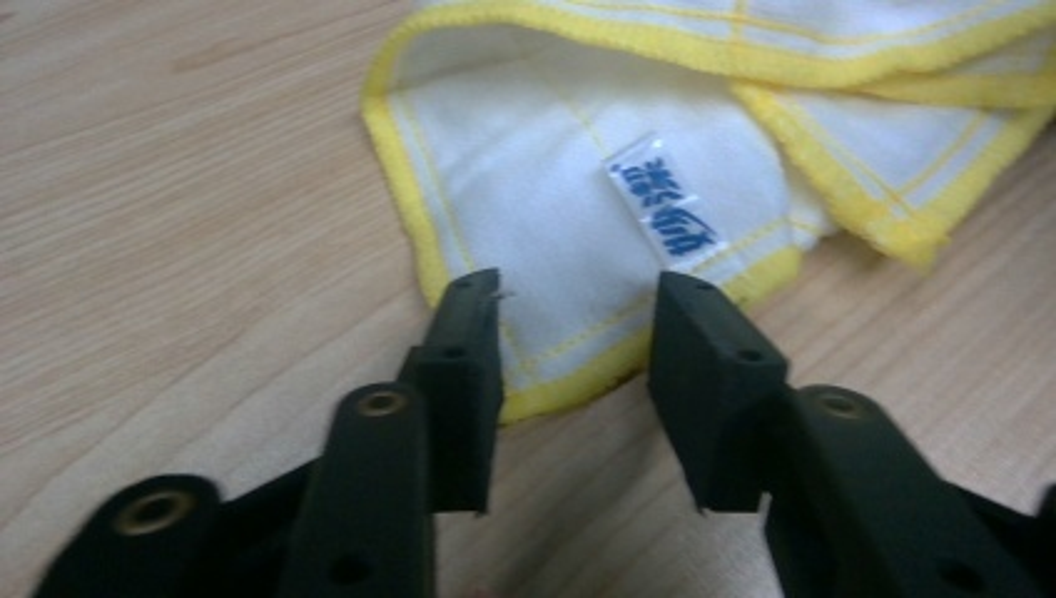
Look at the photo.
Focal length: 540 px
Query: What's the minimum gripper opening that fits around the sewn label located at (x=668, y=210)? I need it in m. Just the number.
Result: 0.012
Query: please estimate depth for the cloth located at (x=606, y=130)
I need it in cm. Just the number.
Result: 12.0
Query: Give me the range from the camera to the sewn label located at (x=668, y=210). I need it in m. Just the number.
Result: 0.106
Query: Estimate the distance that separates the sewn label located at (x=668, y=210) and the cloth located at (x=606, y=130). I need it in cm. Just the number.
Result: 2.6
